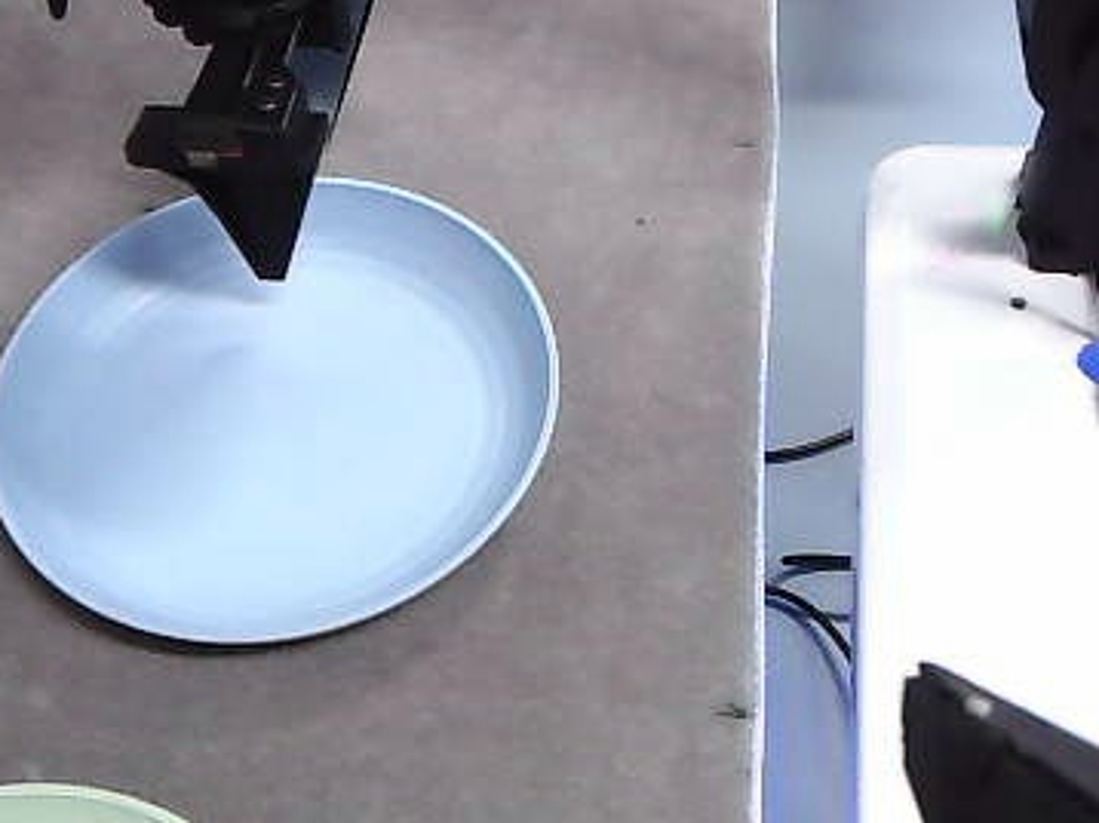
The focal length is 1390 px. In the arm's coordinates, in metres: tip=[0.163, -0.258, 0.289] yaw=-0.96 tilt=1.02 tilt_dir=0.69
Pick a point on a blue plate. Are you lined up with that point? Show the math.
Blue plate: pixel (268, 416)
Spot straight below the gripper: below the image
Gap right in the image: about -0.096 m
Gap up in the image: about 0.252 m
Image right, in the arm's axes = (cos(yaw), sin(yaw)) = (cos(-0.96), sin(-0.96)) = (0.574, -0.819)
Image up, in the arm's axes = (-sin(yaw), cos(yaw)) = (0.819, 0.574)
Move = gap right * image right + gap up * image up = -0.096 * (0.574, -0.819) + 0.252 * (0.819, 0.574) = (0.151, 0.223) m
Target = tip + move = (0.163, -0.258) + (0.151, 0.223) = (0.314, -0.035) m
Length of the move = sqrt(0.151^2 + 0.223^2) = 0.269 m
Lined up (within 0.02 m)? 0.269 >= 0.02, so no
